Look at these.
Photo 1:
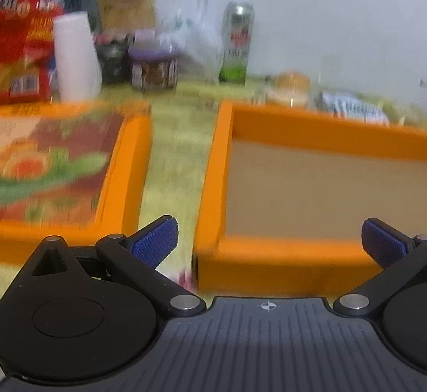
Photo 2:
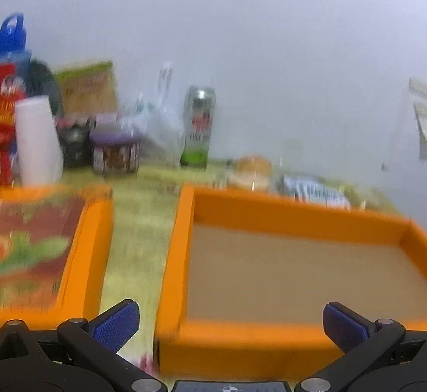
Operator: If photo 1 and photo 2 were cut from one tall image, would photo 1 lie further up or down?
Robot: Down.
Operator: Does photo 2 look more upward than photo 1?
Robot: Yes.
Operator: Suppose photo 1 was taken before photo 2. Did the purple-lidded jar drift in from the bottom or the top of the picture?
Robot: The top.
